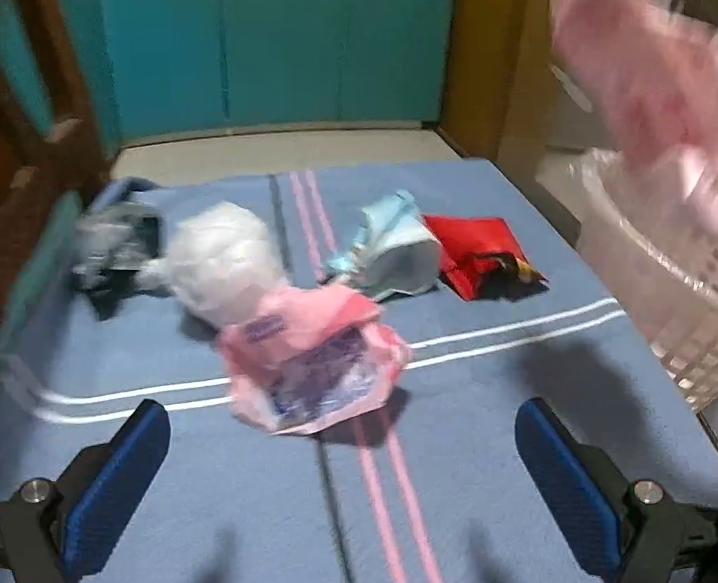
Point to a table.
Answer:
(247, 566)

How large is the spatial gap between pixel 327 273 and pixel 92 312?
0.165 meters

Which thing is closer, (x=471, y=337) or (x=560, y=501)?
(x=560, y=501)

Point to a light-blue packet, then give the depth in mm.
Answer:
(392, 248), 252 mm

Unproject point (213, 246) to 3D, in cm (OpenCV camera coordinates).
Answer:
(-7.5, -2.3, 21.0)

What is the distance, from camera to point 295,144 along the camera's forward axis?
4.802ft

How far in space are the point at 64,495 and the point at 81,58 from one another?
53.37 inches

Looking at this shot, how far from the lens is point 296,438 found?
0.643 feet

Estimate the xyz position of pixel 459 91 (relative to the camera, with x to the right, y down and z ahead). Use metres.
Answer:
(0.388, -0.752, 1.448)

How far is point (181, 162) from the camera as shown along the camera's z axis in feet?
4.331

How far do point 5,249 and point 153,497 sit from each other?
0.489 feet

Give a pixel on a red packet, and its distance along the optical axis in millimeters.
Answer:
(479, 255), 265 millimeters

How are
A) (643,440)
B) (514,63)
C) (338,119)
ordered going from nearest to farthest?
(643,440) < (514,63) < (338,119)

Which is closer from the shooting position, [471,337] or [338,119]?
[471,337]

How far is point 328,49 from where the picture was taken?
52.86 inches

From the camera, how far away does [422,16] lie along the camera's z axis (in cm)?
131.9

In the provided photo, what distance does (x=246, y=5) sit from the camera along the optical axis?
1.161 meters

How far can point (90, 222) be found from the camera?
23.9 centimetres

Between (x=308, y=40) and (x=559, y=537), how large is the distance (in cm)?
154.4

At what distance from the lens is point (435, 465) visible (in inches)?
7.43
